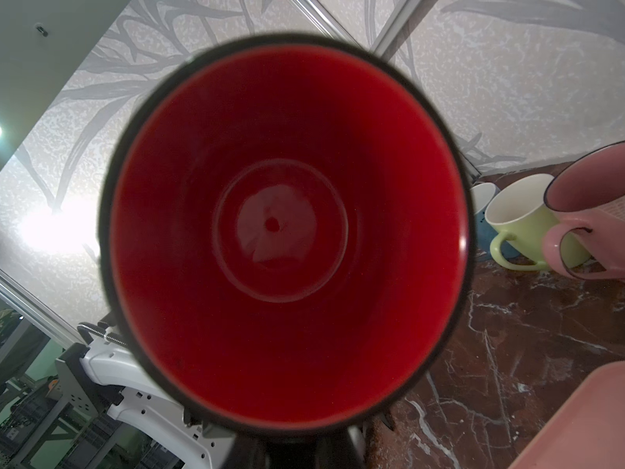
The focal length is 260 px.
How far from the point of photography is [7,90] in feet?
4.49

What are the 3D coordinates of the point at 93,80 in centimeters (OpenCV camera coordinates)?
(-55.5, -36.7, 62.0)

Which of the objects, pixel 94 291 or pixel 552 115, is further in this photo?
pixel 94 291

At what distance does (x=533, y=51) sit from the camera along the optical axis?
458 millimetres

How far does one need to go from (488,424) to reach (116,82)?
955mm

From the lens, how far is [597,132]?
0.49 metres

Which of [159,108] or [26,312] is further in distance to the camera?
[26,312]

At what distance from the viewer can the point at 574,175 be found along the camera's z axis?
32.0 centimetres

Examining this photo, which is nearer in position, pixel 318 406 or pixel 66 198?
pixel 318 406

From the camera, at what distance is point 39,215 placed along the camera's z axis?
626mm

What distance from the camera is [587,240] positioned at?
0.30 metres

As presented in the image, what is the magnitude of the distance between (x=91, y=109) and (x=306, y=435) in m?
0.87

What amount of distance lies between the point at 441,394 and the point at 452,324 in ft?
1.33

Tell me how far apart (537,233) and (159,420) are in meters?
0.56

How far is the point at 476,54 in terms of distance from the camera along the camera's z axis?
0.52 meters

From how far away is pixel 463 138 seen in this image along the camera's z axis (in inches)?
27.65

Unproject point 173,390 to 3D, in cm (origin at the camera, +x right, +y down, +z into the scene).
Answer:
(-3.2, 3.3, 5.7)
